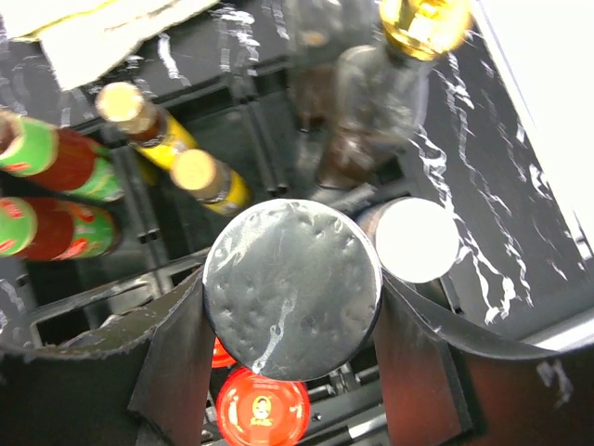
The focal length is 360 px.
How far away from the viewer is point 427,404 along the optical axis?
0.078 metres

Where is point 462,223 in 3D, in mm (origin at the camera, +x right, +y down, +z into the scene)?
(182, -4, 407)

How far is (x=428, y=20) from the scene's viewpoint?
0.452 feet

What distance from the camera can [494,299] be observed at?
40.3 centimetres

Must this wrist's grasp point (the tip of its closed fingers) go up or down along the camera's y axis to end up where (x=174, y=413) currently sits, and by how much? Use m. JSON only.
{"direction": "down", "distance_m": 0.027}

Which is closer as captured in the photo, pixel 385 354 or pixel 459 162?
pixel 385 354

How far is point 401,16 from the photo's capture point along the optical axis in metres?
0.141

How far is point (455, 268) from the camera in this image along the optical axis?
1.324ft

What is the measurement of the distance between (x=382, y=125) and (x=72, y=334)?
33.9 cm

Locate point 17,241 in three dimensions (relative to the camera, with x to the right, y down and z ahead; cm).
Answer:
(-20.2, 1.0, 25.6)

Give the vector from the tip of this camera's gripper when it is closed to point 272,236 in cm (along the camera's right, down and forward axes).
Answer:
(-0.7, -1.6, -3.6)

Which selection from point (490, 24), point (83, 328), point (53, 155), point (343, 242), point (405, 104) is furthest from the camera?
point (490, 24)

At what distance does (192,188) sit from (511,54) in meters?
0.421

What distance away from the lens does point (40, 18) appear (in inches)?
15.17

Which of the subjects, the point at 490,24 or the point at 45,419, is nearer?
the point at 45,419

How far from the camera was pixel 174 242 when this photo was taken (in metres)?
0.350

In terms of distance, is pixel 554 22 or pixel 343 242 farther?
pixel 554 22

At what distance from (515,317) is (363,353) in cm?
18.3

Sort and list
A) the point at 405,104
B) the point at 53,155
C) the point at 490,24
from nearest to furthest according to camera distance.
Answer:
1. the point at 405,104
2. the point at 53,155
3. the point at 490,24

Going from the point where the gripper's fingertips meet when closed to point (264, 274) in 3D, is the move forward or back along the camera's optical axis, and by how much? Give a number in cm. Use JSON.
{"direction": "back", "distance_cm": 3.7}

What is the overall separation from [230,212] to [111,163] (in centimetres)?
11.9

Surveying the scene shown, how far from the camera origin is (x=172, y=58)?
408mm

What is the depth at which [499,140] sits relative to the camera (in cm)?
41.3

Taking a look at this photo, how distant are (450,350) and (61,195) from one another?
386mm

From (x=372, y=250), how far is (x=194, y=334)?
5.8 centimetres

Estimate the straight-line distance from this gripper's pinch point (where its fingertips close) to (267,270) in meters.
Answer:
0.038

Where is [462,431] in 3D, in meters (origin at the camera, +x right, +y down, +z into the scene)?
(0.029, 0.037, 0.065)
